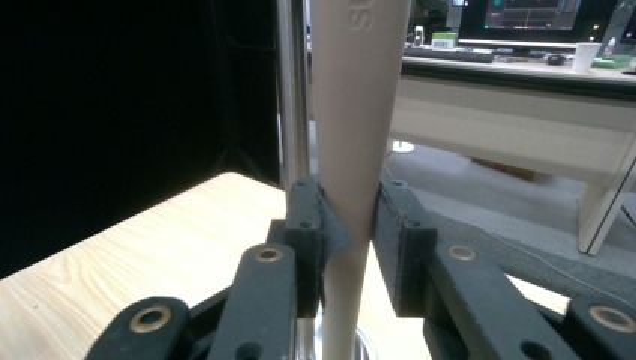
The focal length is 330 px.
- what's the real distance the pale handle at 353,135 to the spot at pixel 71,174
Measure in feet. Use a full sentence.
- The pale handle at 353,135 and the spot at pixel 71,174 sit about 4.6 ft from each other.
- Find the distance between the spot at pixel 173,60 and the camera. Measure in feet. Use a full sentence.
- From the viewpoint of this photo, the spot at pixel 173,60 is 4.4 ft away.
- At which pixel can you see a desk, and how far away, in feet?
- 525,96, 4.5 ft
